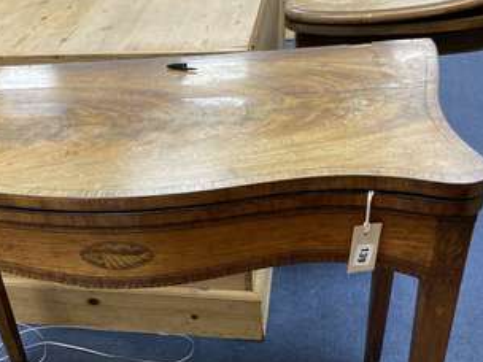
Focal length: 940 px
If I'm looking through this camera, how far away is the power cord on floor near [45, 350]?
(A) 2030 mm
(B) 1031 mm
(A)

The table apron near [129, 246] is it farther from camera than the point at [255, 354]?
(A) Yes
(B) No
(B)

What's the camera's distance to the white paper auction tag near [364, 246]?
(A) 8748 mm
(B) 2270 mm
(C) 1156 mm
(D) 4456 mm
(C)

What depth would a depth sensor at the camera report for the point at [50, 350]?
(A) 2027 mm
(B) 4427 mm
(A)

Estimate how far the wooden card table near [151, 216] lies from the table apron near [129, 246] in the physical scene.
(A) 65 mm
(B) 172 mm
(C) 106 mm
(A)

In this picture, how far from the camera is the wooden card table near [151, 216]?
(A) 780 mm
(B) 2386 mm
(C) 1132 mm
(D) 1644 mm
(C)

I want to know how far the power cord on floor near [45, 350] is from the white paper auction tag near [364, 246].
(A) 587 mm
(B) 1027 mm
(B)

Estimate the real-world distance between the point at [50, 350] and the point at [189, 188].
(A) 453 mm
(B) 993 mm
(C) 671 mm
(B)

